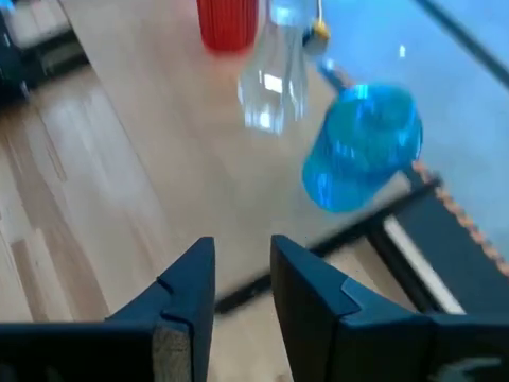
**Question:** Say whether the blue vase located at <369, 138> is left of the gripper. Yes or no?
**Answer:** No

**Question:** how far forward must the claw go to be level with the blue vase located at <369, 138>
Measure in cm. No need to be exact.
**Answer:** 11 cm

**Question:** Robot, how far up or down in your own frame do you need to shift to line up with the red vase located at <228, 16>? Measure in cm. No need to be exact.
**Answer:** 10 cm up

